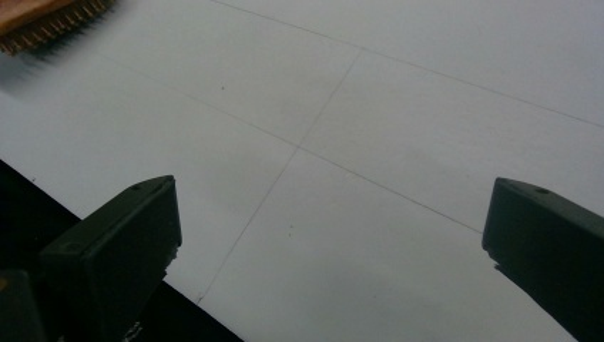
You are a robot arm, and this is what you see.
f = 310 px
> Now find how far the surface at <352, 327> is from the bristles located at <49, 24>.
Around 12.4 inches.
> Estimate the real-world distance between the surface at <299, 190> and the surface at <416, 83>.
It's about 4.3 inches.
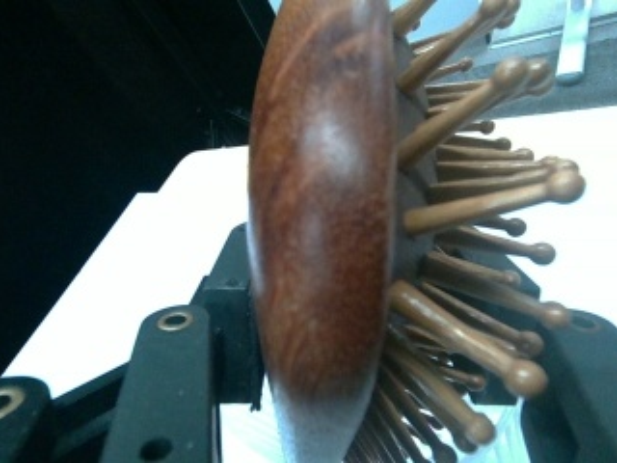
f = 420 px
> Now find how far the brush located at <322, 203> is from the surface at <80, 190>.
Around 50.9 inches.
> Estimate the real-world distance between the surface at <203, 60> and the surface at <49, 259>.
It's about 30.0 inches.
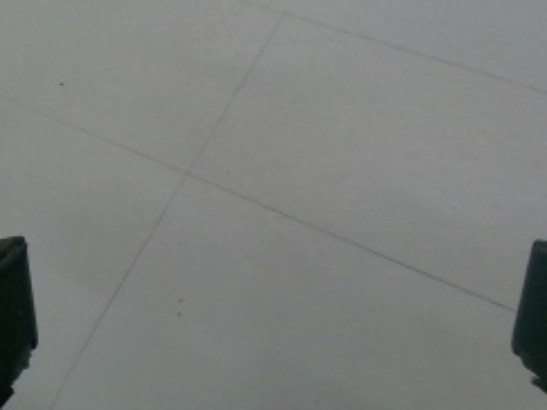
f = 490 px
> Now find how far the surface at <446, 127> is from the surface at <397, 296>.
Around 2.9 inches.
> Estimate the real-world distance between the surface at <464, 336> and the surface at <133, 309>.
It's about 4.6 inches.
